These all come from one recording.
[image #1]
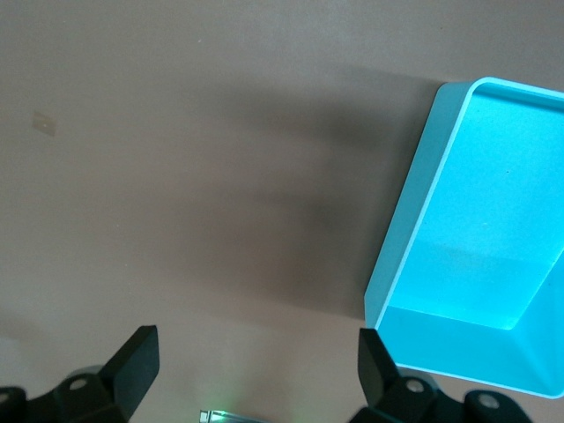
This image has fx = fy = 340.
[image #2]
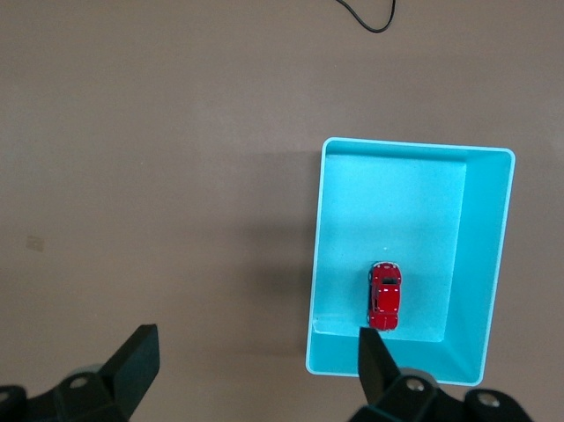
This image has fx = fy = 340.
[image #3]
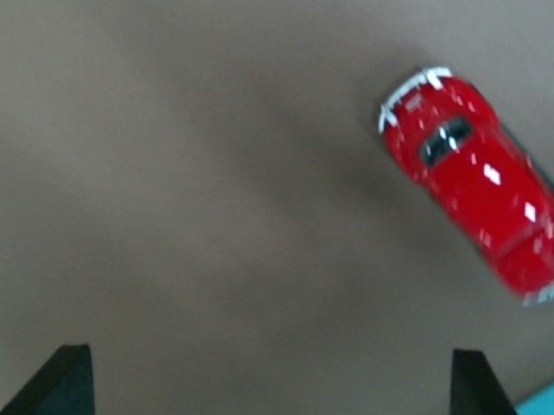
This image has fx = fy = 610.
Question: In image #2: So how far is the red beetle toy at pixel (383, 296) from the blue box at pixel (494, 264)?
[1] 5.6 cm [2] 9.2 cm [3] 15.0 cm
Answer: [3] 15.0 cm

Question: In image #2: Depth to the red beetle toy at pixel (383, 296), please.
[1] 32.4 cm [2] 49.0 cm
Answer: [2] 49.0 cm

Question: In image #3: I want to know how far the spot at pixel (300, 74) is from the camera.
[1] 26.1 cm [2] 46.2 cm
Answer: [1] 26.1 cm

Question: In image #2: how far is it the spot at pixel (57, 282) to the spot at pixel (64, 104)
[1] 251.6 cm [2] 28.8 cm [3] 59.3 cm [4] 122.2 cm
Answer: [2] 28.8 cm

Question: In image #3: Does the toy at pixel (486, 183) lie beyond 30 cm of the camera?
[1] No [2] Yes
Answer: [1] No

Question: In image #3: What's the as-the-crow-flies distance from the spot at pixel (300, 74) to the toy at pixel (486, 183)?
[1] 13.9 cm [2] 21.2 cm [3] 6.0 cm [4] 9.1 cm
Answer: [4] 9.1 cm

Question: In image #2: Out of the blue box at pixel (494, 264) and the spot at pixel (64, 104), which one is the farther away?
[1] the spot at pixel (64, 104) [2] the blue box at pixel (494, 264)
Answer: [1] the spot at pixel (64, 104)

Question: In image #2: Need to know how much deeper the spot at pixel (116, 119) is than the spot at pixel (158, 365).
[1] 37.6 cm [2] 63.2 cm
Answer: [1] 37.6 cm

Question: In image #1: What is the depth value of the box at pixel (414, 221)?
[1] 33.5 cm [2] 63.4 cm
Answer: [1] 33.5 cm

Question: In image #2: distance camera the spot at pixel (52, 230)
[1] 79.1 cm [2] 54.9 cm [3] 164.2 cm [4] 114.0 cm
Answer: [2] 54.9 cm

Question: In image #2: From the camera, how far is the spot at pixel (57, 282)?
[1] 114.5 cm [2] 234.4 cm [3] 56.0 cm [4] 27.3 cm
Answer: [3] 56.0 cm

